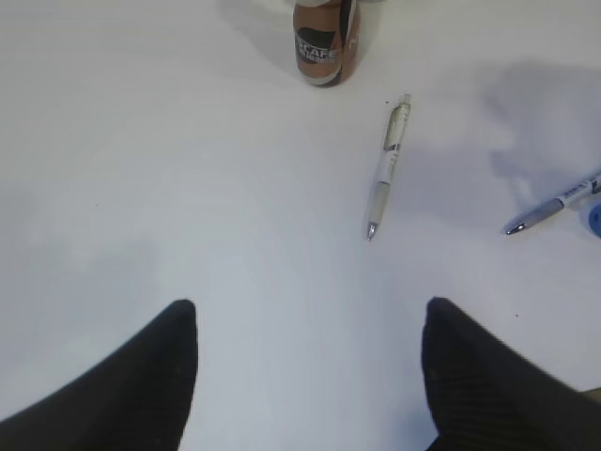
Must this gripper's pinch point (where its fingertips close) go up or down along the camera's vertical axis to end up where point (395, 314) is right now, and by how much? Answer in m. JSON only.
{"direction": "down", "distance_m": 0.057}

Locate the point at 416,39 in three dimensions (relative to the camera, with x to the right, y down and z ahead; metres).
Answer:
(0.115, -0.170, 0.464)

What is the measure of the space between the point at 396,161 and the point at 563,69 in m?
0.188

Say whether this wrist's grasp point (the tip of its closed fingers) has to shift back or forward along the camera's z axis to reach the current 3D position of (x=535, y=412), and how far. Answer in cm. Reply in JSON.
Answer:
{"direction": "back", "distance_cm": 5.0}

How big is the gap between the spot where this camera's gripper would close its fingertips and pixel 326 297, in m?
0.283

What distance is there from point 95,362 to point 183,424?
32.9 centimetres

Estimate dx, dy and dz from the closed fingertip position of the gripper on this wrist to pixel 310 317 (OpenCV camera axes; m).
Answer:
(0.006, 0.060, 0.276)

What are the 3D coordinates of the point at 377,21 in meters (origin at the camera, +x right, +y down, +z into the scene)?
(0.077, -0.192, 0.471)

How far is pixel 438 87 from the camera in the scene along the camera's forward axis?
0.449 metres

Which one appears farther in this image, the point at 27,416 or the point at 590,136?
the point at 590,136

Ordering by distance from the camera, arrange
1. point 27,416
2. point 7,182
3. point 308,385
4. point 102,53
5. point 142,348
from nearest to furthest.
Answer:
point 27,416
point 142,348
point 308,385
point 7,182
point 102,53

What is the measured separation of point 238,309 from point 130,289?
0.320 feet

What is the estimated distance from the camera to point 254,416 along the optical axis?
1.238ft

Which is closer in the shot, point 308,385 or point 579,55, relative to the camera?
point 308,385

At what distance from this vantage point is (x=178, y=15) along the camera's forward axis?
1.581 ft

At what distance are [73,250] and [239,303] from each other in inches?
6.30

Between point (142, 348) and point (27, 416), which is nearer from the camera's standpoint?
point (27, 416)

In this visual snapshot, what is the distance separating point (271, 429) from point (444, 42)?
391mm

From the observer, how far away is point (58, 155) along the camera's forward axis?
0.446 meters

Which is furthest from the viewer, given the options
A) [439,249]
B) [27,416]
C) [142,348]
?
[439,249]

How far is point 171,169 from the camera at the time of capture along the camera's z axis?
43.7cm

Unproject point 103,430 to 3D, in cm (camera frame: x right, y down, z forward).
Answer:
(-2.9, 3.2, 6.9)

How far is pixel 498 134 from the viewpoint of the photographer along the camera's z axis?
0.434 metres

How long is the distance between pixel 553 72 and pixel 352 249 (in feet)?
0.858

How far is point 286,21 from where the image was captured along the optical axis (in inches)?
18.70

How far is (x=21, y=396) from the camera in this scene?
389 millimetres

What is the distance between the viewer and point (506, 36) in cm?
46.1
